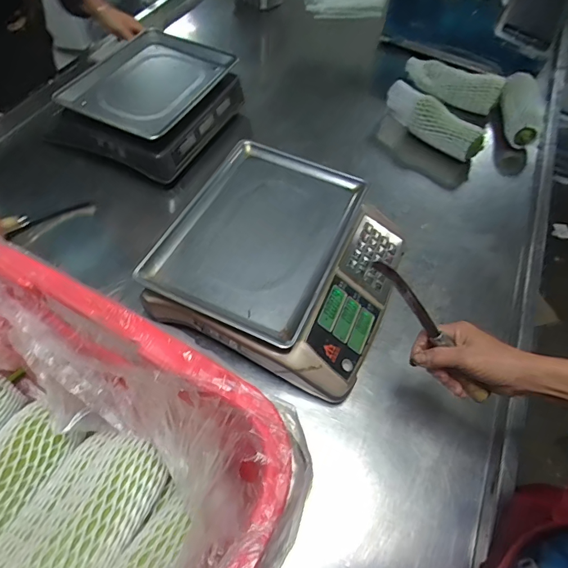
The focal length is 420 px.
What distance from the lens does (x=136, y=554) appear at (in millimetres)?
352

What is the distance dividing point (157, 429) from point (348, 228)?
0.439m

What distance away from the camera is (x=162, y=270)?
583 mm

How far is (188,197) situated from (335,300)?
1.267 ft

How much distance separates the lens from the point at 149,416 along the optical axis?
1.282ft

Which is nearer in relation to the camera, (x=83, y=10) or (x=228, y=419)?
(x=228, y=419)

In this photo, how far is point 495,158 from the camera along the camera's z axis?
951 millimetres

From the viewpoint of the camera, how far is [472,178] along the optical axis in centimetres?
88.6

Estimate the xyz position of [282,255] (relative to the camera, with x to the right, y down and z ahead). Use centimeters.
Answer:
(-0.2, -4.3, 62.5)

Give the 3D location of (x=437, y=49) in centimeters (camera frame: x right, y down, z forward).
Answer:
(42.1, -64.3, 114.3)

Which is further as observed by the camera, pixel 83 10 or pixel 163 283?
pixel 83 10

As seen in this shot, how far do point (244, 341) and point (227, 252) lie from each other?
0.439 feet

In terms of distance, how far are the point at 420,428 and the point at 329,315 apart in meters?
0.207

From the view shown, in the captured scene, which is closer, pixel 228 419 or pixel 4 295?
pixel 228 419

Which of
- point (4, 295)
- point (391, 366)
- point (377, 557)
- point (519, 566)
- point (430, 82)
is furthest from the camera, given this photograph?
point (430, 82)

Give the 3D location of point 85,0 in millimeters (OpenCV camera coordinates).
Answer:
(-439, -625, 919)

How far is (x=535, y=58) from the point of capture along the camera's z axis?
1041 millimetres

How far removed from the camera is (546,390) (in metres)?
0.434

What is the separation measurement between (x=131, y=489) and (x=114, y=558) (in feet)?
0.179

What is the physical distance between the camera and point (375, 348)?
0.658 m

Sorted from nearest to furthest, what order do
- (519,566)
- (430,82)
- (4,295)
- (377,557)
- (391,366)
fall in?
(519,566), (4,295), (377,557), (391,366), (430,82)

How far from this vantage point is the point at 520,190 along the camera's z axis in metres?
0.910
